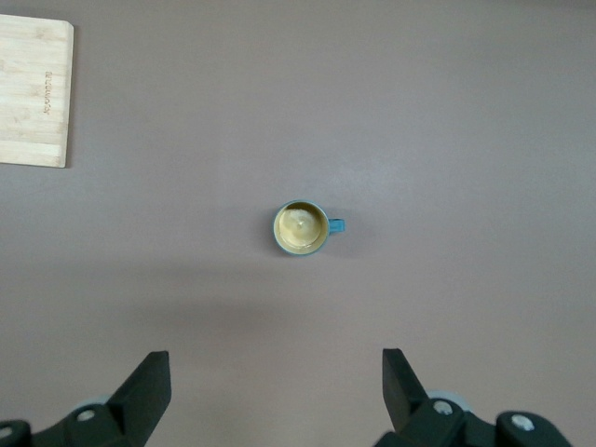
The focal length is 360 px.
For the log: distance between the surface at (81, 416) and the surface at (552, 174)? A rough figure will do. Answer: 73 centimetres
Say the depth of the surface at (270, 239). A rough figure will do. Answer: 62 centimetres
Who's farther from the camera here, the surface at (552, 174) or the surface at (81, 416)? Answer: The surface at (552, 174)
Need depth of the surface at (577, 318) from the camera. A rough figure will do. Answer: 63 centimetres
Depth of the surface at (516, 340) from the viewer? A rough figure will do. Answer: 63 centimetres
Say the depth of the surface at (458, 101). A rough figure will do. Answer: 61 centimetres
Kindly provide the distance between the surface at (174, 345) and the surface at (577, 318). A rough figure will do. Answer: 71 centimetres
